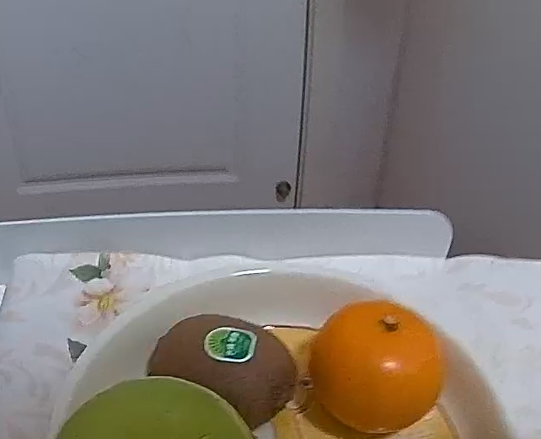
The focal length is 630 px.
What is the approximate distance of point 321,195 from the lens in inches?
57.16

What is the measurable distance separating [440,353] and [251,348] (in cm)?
8.4

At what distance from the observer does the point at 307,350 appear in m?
0.306

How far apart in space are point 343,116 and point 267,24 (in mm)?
266

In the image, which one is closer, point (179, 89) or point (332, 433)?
point (332, 433)

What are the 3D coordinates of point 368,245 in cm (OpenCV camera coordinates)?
(5.7, 1.4, 36.2)

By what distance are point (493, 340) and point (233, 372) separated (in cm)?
15.9

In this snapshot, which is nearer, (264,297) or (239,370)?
(239,370)

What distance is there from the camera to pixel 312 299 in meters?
0.315

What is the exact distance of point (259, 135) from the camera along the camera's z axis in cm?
132.8

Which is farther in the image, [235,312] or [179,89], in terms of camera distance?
[179,89]

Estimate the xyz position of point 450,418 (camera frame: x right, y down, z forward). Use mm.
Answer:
(87, 89, 278)

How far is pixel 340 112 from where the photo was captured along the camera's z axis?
131.4cm

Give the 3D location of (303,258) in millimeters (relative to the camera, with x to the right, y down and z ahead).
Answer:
(19, 22, 361)

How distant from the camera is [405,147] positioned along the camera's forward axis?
1.262 metres

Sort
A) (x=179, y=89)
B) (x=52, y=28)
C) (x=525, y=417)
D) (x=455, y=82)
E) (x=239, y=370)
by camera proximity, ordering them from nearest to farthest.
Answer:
(x=239, y=370), (x=525, y=417), (x=455, y=82), (x=52, y=28), (x=179, y=89)

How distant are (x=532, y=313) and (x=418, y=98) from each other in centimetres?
88.2

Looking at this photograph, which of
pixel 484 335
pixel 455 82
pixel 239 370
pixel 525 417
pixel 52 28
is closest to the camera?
pixel 239 370

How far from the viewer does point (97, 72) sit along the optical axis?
1182 mm

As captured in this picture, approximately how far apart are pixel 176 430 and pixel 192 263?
9.02 inches

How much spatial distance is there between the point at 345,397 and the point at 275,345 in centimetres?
3.8

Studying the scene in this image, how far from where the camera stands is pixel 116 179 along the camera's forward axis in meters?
1.353

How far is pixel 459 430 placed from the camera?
27.2 centimetres
